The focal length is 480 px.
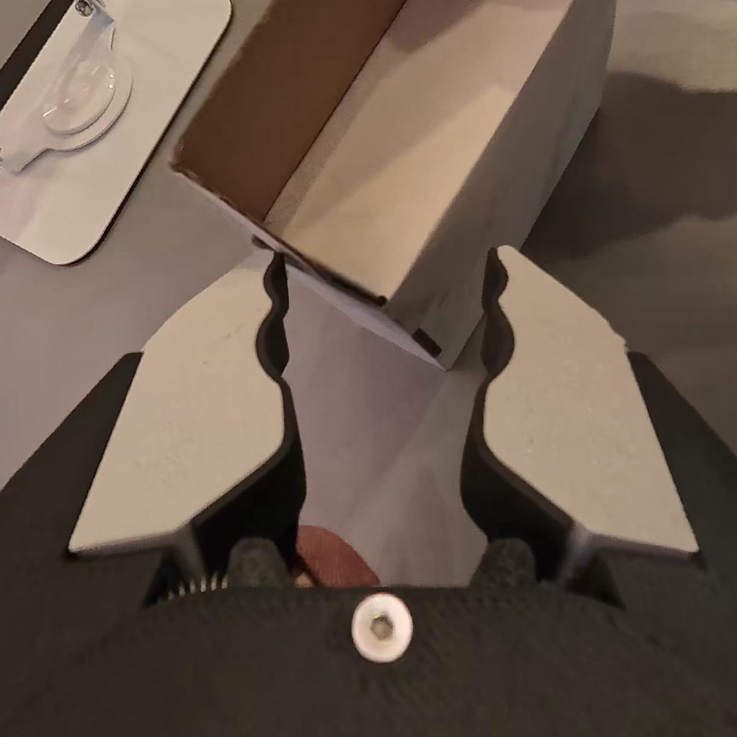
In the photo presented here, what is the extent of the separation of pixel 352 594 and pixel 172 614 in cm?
1.9

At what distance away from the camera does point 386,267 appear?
13.3 centimetres

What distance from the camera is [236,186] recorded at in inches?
5.02

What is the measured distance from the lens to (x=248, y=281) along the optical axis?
0.356ft

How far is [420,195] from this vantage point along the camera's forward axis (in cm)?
13.3

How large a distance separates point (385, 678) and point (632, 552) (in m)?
0.034

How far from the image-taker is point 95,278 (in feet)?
1.013

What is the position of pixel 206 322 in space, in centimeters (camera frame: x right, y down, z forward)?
(-3.2, -1.0, 9.8)

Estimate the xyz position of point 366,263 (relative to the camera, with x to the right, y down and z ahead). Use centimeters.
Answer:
(0.0, -3.2, 13.5)

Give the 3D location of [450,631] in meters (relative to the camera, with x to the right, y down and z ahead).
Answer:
(0.008, 0.025, 0.054)

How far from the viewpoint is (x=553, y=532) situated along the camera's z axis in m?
0.067

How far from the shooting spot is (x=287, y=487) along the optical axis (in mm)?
78

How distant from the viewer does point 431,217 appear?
131 mm

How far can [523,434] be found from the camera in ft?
0.249
